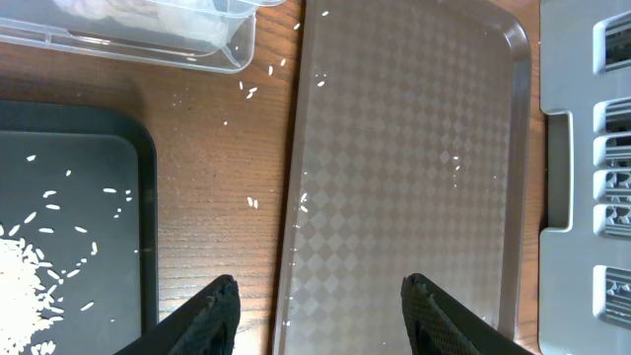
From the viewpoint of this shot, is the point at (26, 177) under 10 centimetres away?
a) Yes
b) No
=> b
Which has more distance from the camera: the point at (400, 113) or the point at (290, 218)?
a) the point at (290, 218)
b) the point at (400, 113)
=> b
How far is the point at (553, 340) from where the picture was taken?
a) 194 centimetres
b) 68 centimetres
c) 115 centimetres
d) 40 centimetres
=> d
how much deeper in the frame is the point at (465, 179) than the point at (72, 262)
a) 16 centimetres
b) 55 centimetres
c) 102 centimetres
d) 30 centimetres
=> a
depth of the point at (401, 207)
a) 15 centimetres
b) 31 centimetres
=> b
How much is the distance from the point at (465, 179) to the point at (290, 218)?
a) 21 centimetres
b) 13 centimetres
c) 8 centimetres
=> a
